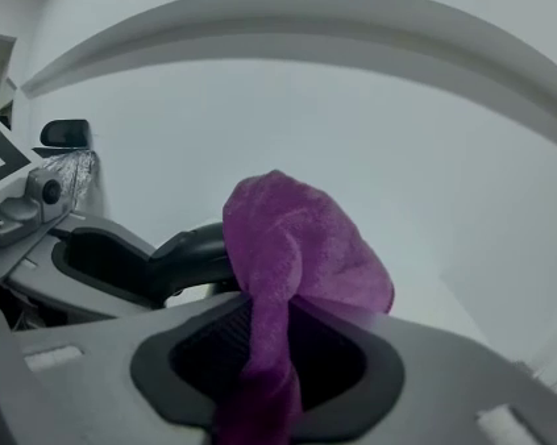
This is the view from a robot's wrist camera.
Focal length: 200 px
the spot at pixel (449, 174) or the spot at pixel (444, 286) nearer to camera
The spot at pixel (449, 174).

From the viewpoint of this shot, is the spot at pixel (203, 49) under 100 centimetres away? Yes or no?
Yes.

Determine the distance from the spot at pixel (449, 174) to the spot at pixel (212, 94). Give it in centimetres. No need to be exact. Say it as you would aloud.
Seventy-six centimetres.

